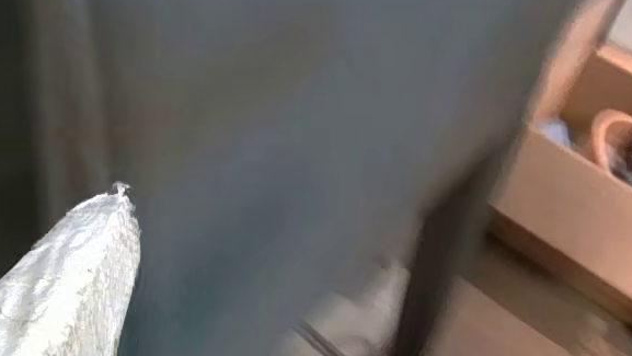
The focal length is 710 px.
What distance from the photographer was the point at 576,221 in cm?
93.6

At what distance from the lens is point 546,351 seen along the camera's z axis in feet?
3.206

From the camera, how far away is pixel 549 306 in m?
1.034

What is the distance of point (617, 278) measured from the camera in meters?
0.902

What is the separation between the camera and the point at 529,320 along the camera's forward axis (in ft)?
3.324

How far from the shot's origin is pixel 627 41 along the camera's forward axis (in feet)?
3.826
